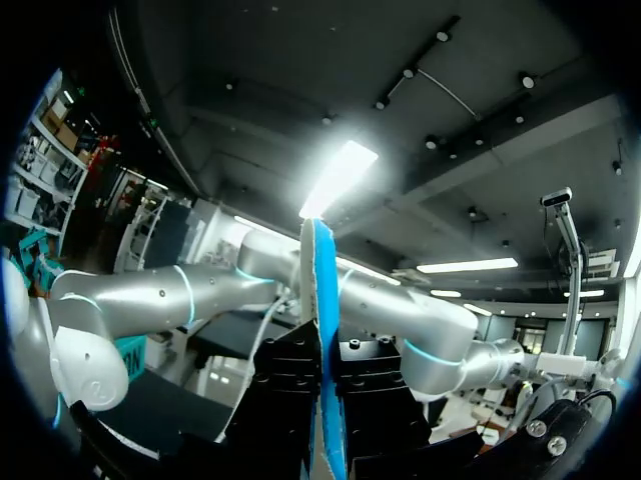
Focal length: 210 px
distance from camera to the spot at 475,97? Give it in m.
1.17 m.
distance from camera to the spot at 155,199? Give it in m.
3.35 m.
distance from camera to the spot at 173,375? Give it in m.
1.09 m.
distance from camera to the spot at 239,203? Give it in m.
4.52 m.
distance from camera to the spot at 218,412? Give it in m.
0.51 m.
